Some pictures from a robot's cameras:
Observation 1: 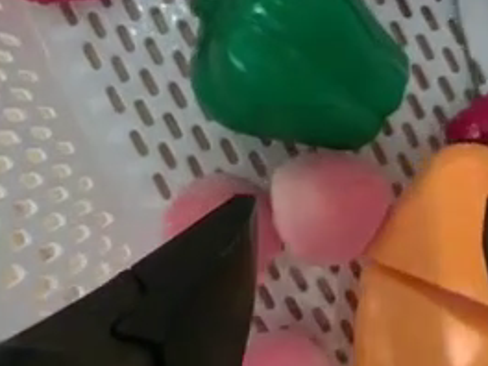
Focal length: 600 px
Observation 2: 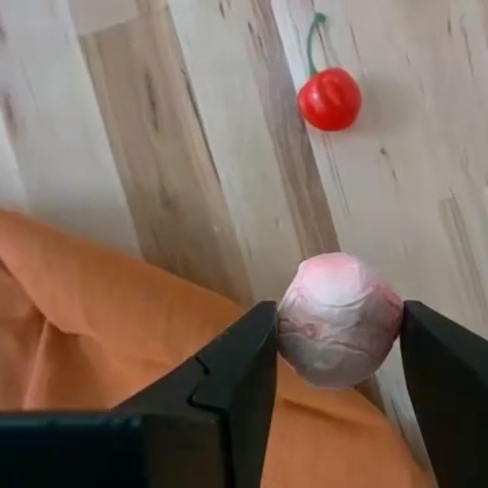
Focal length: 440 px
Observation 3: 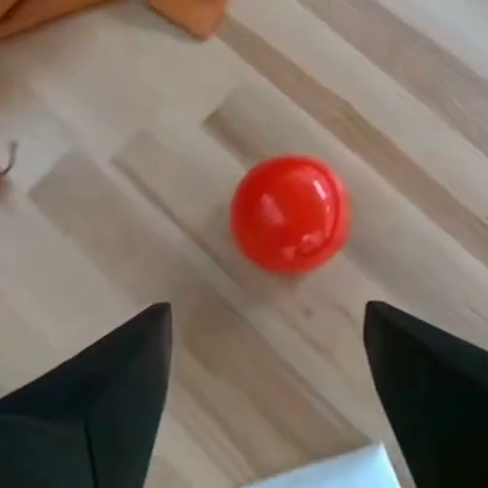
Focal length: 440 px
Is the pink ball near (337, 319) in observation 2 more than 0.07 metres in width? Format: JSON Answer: {"value": false}
